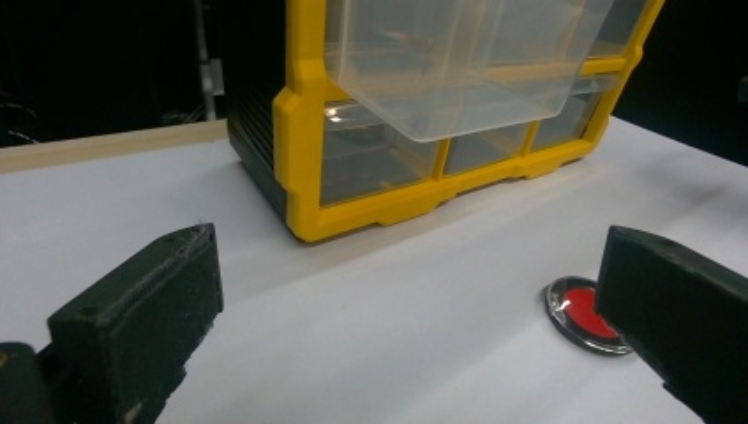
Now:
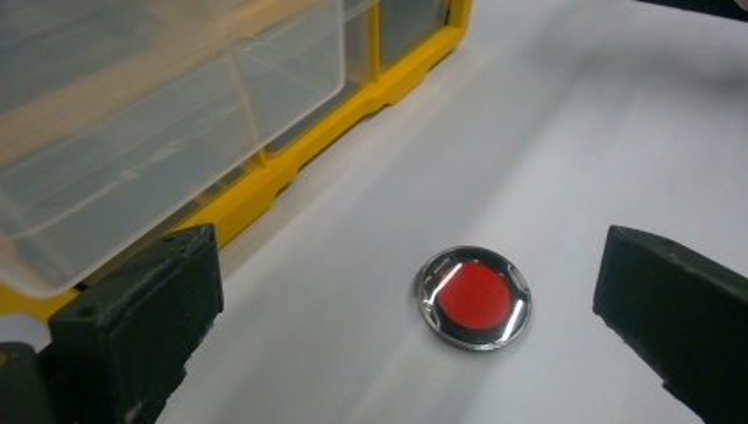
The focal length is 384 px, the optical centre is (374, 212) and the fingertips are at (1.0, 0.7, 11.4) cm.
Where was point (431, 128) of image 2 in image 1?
[559, 202]
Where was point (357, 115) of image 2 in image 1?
[505, 174]
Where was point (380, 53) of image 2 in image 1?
[533, 140]
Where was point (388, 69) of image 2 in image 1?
[535, 151]
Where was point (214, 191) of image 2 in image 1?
[397, 184]
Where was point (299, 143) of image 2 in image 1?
[464, 175]
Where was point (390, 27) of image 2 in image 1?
[545, 127]
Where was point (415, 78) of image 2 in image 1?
[551, 166]
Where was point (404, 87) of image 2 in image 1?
[542, 169]
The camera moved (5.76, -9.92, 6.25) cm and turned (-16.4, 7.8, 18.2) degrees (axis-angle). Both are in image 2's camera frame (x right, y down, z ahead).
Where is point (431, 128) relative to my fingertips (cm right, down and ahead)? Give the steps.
In image 1: (559, 202)
Lens distortion: small
With the camera's turn undone = (559, 202) rotated by (16.4, -7.8, -18.2) degrees = (479, 42)
Shift in y = 42 - 128 = -86 px
Pixels from centre = 42 - 212 = -170 px
Depth = (focal length × move down - pixels from centre × move ahead) / shift = (384 × (-9.92) - (-170) × 6.25) / (-86) = (-3809.28 - (-1062.5)) / (-86) = -2746.78 / (-86) = 31.9 cm
Right of the camera = (x - centre x) × depth / focal length = (431 - 374) × 31.9 / 384 = 4.7 cm
Down from the camera = (y - centre y) × depth / focal length = (128 - 212) × 31.9 / 384 = -7.0 cm
Offset = (right, down, depth) - fingertips = (4.7, -7.0, 31.9) - (1.0, 0.7, 11.4) = (3.7, -7.7, 20.5) cm
Would the fingertips close on that exact spot? no
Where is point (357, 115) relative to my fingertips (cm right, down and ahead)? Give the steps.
In image 1: (505, 174)
Lens distortion: small
With the camera's turn undone = (505, 174) rotated by (16.4, -7.8, -18.2) degrees = (421, 27)
Shift in y = 27 - 115 = -88 px
Pixels from centre = 27 - 212 = -185 px
Depth = (focal length × move down - pixels from centre × move ahead) / shift = (384 × (-9.92) - (-185) × 6.25) / (-88) = (-3809.28 - (-1156.25)) / (-88) = -2653.03 / (-88) = 30.1 cm
Right of the camera = (x - centre x) × depth / focal length = (357 - 374) × 30.1 / 384 = -1.3 cm
Down from the camera = (y - centre y) × depth / focal length = (115 - 212) × 30.1 / 384 = -7.6 cm
Offset = (right, down, depth) - fingertips = (-1.3, -7.6, 30.1) - (1.0, 0.7, 11.4) = (-2.3, -8.3, 18.7) cm
Would the fingertips close on that exact spot? no
